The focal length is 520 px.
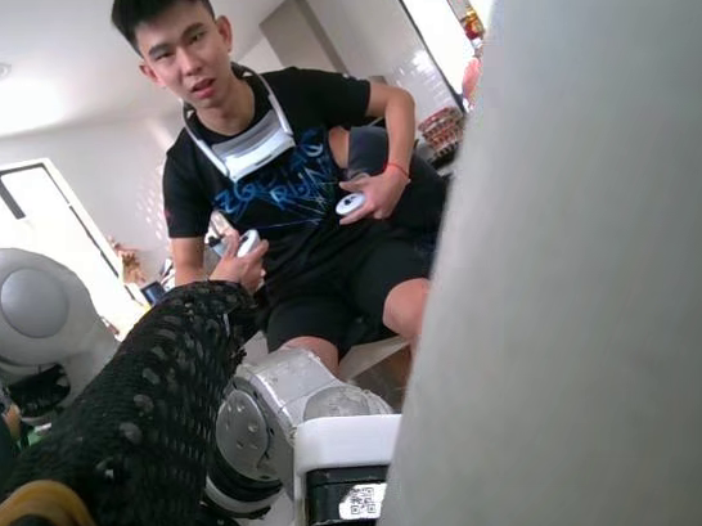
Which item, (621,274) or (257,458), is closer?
(621,274)

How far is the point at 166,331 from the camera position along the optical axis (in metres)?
0.076

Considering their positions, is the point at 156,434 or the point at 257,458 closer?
the point at 156,434

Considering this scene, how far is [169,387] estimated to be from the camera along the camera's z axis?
0.069m

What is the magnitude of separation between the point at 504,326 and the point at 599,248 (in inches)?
0.79

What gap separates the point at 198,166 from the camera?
3.223 feet

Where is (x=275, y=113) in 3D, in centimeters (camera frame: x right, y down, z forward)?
(-14.4, -27.9, 97.8)

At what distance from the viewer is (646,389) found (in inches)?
2.98

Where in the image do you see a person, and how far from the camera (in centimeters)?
(295,196), 98.4 centimeters

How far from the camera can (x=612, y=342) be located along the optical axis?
0.253 feet

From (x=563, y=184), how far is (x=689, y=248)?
19 mm

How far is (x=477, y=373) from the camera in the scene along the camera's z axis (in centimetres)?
9.3

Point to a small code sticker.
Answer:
[358, 502]

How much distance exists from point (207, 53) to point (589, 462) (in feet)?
3.221

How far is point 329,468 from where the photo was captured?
4.93 inches

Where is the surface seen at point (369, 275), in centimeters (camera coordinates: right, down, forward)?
(3.3, 2.5, 98.8)

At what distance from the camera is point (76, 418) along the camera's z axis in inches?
2.52

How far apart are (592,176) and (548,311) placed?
0.84 inches
